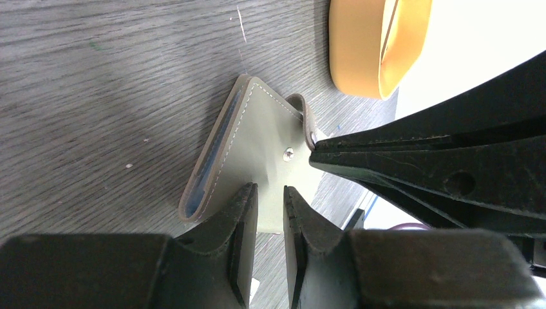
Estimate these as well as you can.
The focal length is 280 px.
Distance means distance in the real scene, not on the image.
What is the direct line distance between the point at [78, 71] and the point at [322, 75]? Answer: I'd say 174 millimetres.
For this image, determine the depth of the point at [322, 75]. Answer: It's roughly 222 millimetres from the lens.
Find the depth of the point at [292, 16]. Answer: Estimated at 171 millimetres.
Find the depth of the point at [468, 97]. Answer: That's 95 millimetres.
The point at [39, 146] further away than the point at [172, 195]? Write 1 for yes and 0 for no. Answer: 0
